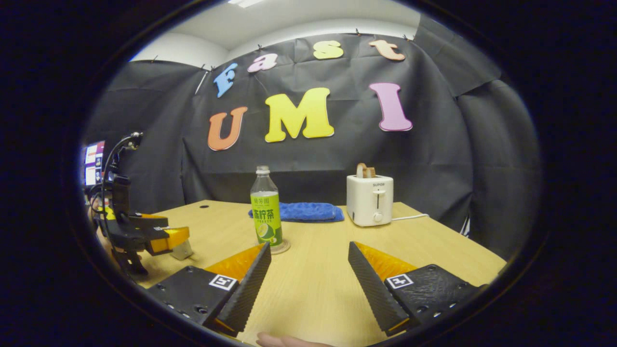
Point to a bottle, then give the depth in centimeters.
[265, 212], 29.3cm
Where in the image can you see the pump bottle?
no pump bottle in view
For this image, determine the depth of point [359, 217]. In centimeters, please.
42.1cm
